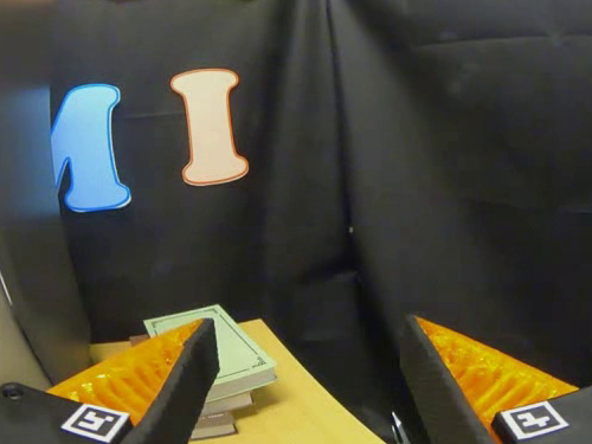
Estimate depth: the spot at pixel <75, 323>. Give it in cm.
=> around 52.5 cm
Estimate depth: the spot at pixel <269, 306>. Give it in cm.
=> around 93.0 cm
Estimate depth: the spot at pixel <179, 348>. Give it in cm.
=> around 12.9 cm
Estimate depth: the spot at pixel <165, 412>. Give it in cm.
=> around 9.1 cm
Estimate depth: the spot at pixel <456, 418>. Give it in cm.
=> around 8.5 cm
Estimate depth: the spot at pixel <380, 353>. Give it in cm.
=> around 90.0 cm
